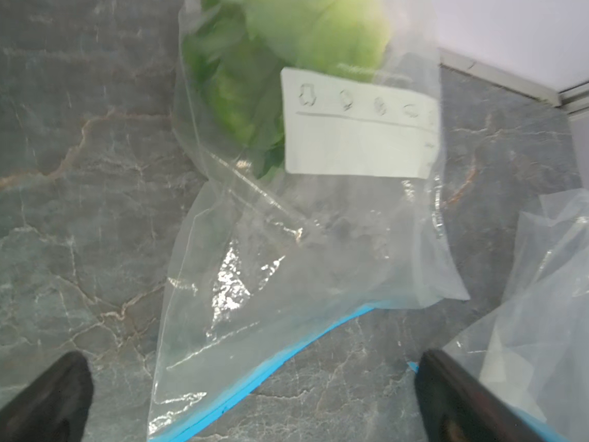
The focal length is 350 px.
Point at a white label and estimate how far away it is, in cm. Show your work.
Position in the image: (360, 129)
Edges: (357, 175), (361, 83)
Size in pixels = √((361 - 357)² + (175 - 83)²) = 92 px
Physical size ≈ 5.2 cm
Depth = focal length · physical size / size in pixels = 350 · 5.2 / 92 = 19.8 cm
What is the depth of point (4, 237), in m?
0.207
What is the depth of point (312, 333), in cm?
27.1
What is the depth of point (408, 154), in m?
0.220
